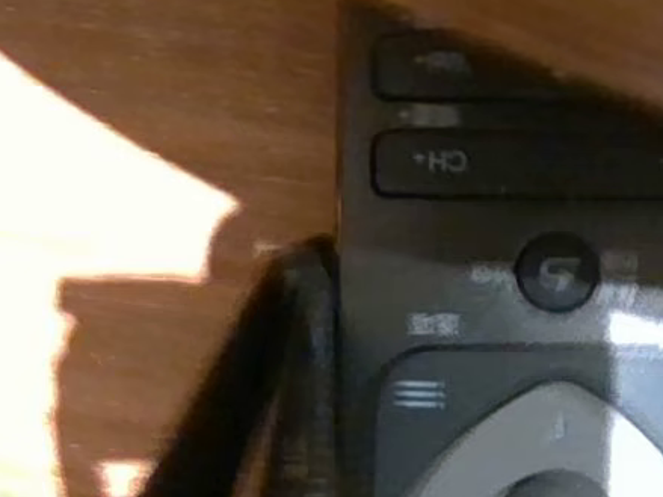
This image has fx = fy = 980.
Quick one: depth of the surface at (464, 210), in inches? It's roughly 3.4 in from the lens.
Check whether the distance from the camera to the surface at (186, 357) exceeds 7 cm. Yes.
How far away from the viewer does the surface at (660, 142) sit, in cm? Close to 8.5 cm.
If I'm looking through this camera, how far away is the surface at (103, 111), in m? That's 0.152 m.
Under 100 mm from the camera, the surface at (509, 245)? Yes.
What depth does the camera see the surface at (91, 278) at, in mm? About 151 mm from the camera.
